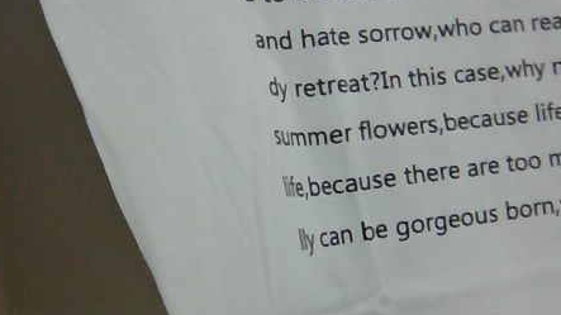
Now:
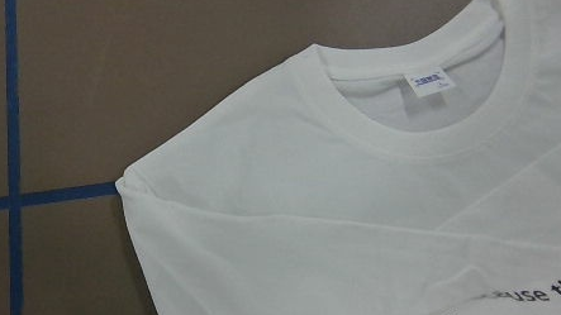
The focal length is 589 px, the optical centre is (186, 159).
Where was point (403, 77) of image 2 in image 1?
out of view
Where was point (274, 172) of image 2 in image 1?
out of view
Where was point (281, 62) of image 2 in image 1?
out of view
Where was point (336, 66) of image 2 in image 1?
out of view
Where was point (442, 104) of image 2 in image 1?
out of view
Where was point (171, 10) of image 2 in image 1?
out of view
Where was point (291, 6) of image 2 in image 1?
out of view
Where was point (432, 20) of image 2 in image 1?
out of view
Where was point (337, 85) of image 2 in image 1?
out of view
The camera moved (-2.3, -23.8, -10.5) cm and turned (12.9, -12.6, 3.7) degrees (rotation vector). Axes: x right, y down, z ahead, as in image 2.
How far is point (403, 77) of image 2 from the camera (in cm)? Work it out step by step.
Match in image 1: out of view, so can't triangulate
Depth: about 45.9 cm
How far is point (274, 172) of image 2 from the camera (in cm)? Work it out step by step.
Match in image 1: out of view, so can't triangulate
Depth: about 44.2 cm
